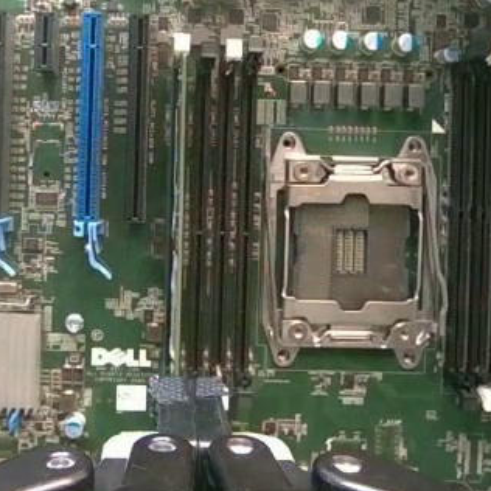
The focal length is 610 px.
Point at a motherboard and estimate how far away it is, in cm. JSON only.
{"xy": [218, 145], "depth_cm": 27.2}
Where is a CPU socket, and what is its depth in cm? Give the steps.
Location: (350, 227)
Opposite edges: (350, 156), (350, 347)
Apparent size = 347 - 156 = 191 px
Real size ≈ 8.4 cm
Depth = focal length * real size / apparent size = 610 * 8.4 / 191 = 26.8 cm
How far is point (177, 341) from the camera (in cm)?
26.8
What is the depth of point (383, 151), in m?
0.274
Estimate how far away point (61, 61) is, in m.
0.275
